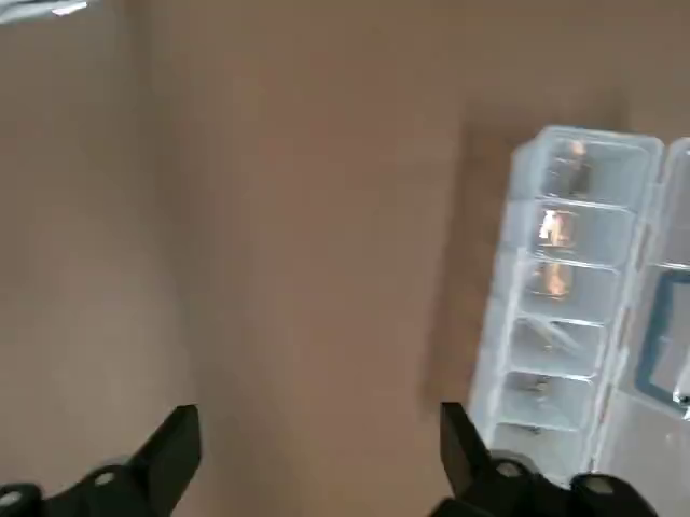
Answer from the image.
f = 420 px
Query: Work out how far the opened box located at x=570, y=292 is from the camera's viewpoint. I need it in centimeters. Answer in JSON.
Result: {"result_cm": 45.0}
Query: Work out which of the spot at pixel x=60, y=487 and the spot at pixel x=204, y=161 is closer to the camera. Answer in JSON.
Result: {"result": "spot at pixel x=204, y=161"}
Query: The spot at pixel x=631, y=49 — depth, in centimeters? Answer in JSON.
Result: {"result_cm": 44.8}
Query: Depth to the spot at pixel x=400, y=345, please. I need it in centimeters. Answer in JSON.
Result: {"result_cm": 51.7}
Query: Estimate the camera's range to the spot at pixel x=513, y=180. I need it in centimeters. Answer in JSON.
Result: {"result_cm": 46.2}
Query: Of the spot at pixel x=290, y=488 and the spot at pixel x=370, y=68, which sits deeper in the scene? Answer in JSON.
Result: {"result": "spot at pixel x=290, y=488"}
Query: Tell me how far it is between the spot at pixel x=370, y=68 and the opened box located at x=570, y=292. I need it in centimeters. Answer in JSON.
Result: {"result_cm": 33.3}
